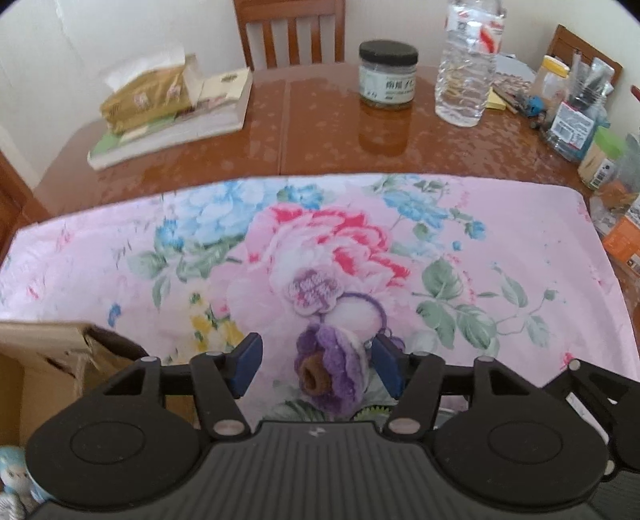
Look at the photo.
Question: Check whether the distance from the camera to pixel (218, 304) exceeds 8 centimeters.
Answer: Yep

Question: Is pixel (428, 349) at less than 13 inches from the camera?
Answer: Yep

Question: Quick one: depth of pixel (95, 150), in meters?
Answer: About 0.312 meters

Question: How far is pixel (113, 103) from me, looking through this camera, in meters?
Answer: About 0.278 meters

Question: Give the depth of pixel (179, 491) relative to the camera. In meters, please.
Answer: About 0.039 meters

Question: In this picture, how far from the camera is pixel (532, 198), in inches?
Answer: About 9.2 inches

